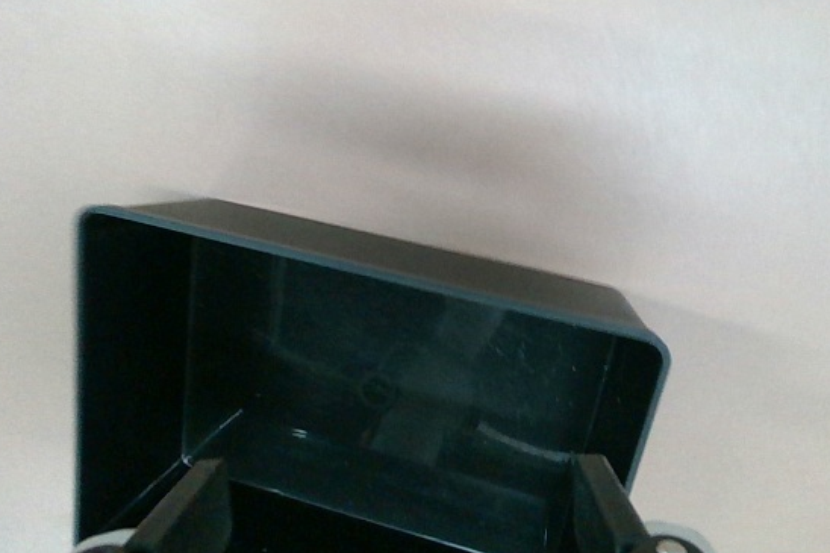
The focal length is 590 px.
How far is the box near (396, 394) from the end of the gripper fingers, in cm? Digits only. Answer: 27.0
